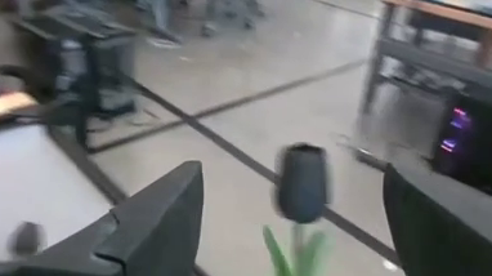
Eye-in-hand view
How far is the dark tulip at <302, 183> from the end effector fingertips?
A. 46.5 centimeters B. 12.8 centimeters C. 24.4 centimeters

B.

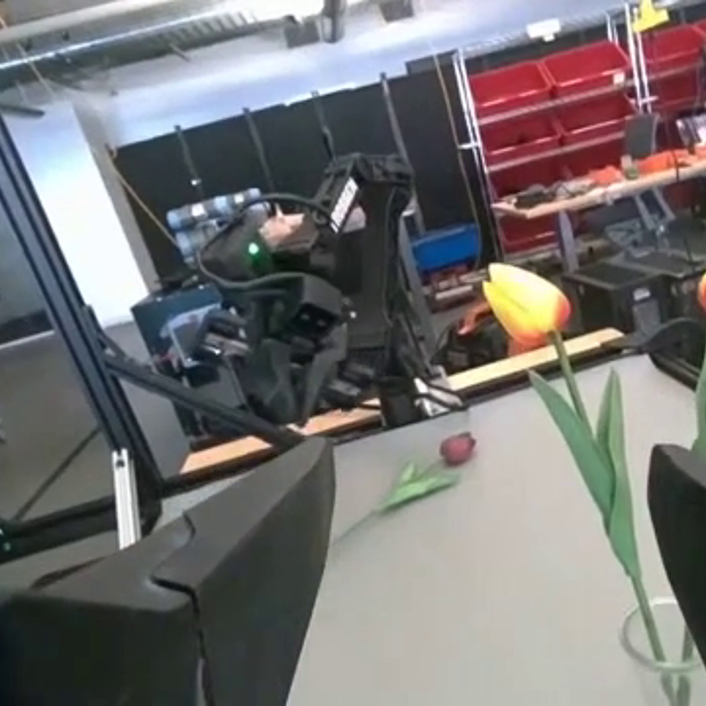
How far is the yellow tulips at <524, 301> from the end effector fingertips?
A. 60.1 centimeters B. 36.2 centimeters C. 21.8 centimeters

C.

